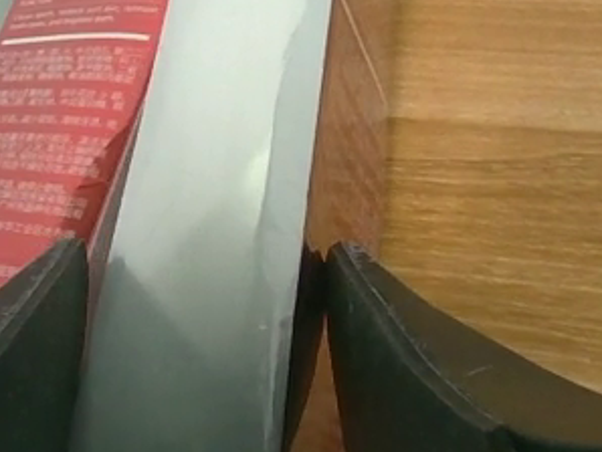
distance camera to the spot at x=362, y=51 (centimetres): 17.9
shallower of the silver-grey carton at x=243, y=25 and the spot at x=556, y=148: silver-grey carton at x=243, y=25
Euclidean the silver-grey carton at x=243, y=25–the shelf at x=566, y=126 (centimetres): 9.1
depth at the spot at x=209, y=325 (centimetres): 12.8
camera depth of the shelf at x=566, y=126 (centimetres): 19.9
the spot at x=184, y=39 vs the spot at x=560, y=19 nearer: spot at x=184, y=39
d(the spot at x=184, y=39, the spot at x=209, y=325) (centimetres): 6.0
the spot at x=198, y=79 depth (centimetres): 14.9
